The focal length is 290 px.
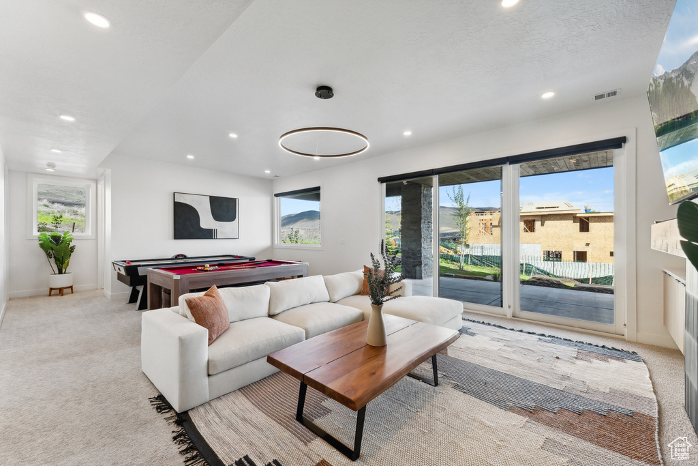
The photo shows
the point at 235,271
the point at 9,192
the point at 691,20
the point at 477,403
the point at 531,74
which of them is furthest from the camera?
the point at 9,192

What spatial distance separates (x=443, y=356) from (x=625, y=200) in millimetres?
2699

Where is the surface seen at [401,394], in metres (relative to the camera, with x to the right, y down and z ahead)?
(0.38, 1.16, 2.10)

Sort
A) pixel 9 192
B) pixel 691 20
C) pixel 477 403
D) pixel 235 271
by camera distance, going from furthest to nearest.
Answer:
pixel 9 192 → pixel 235 271 → pixel 477 403 → pixel 691 20

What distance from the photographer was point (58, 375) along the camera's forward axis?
2.42 m

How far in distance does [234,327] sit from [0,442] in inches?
52.7

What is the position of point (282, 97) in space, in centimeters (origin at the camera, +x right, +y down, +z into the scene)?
(-71, -146, 313)

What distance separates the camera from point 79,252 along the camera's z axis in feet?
19.8

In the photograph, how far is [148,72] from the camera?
85.2 inches

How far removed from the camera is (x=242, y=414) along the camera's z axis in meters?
1.88

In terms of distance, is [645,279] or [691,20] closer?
[691,20]

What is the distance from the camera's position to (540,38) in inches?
86.5

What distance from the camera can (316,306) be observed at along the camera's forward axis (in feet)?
10.4

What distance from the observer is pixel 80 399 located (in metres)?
2.07

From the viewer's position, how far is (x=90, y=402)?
203 cm

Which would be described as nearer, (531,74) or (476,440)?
(476,440)

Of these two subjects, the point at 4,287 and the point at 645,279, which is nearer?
the point at 645,279

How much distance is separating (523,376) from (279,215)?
6.48 m

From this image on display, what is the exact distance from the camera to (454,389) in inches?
85.4

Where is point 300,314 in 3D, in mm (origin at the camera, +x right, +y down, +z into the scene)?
(-469, 799, 2842)

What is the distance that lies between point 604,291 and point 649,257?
590 millimetres

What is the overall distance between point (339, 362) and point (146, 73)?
98.0 inches

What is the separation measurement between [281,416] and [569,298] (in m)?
3.76
